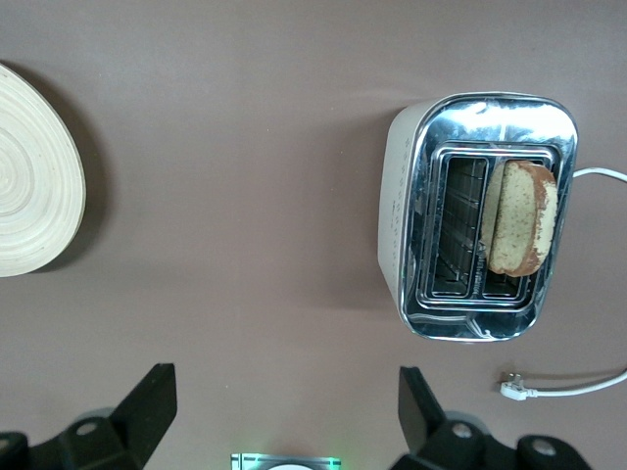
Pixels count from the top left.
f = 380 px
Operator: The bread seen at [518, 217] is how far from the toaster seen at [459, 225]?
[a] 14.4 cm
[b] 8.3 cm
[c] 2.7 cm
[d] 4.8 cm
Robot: [b]
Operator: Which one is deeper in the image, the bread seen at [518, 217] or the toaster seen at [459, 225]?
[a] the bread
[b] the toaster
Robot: [b]
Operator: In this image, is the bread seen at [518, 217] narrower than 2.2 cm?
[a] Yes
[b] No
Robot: [b]
